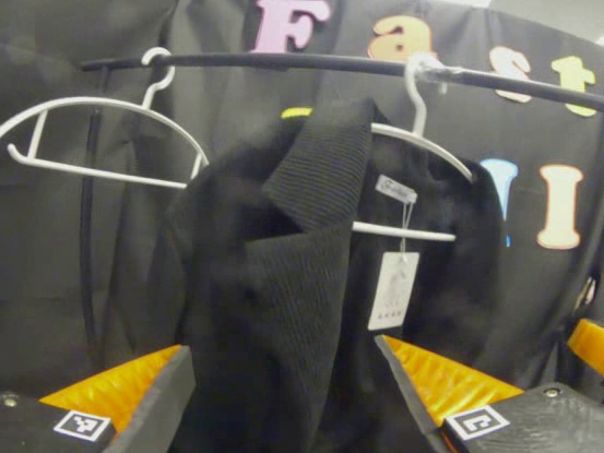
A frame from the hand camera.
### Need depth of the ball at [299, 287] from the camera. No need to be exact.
I don't see any ball in this image.

### Is a paper tag visible? (Y/N)
Y

### I need to know which is nearer the camera, the point at [34, 261] or the point at [117, 295].
I'd say the point at [34, 261].

### At which pixel can you see a black knit garment, and how far away, in inches?
[258, 267], 8 in

### How far are the point at [431, 238] and the dark rail at [280, 62] from each other? No need to be exact.
Roughly 11 in.

